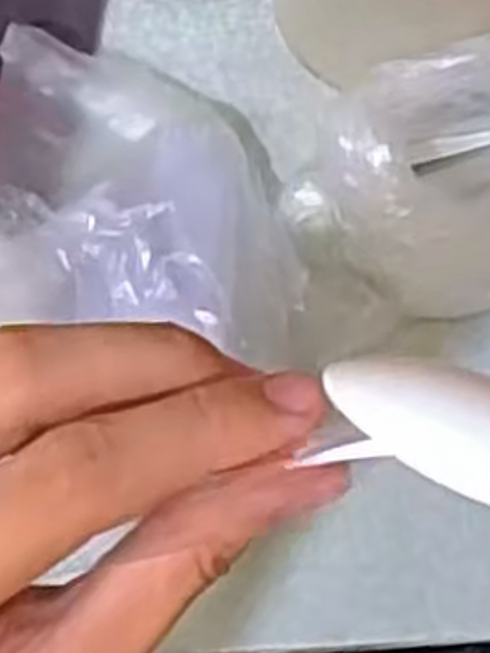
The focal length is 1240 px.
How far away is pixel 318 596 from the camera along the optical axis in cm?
56.7

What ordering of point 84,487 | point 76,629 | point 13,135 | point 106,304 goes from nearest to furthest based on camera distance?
point 84,487, point 76,629, point 106,304, point 13,135

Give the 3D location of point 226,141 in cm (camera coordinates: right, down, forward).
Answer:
(-0.9, -9.2, 61.3)

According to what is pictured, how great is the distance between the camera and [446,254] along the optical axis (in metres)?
0.569

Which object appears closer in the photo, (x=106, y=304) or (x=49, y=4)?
(x=106, y=304)

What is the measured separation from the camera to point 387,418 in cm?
19.5

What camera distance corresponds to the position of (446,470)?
191mm

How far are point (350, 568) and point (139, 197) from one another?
7.78 inches

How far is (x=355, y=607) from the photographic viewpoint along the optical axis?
0.566 meters

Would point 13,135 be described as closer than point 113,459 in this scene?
No

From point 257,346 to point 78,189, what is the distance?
0.395ft

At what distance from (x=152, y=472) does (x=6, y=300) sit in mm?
344

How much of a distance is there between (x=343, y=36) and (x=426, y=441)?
456 millimetres

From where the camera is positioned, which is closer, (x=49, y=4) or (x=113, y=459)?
(x=113, y=459)

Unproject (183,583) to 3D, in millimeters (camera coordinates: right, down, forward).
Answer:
(-11, 47, 239)

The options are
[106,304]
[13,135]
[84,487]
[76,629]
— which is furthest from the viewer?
[13,135]

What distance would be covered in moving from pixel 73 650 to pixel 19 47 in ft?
1.467

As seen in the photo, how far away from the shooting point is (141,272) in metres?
0.561

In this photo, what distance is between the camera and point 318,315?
58.2 centimetres

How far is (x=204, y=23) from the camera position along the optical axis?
0.666 meters

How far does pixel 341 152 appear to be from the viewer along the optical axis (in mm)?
559

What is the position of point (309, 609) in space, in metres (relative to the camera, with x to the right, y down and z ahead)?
(0.029, 0.124, 0.565)

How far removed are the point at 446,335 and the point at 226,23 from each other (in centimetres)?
20.9
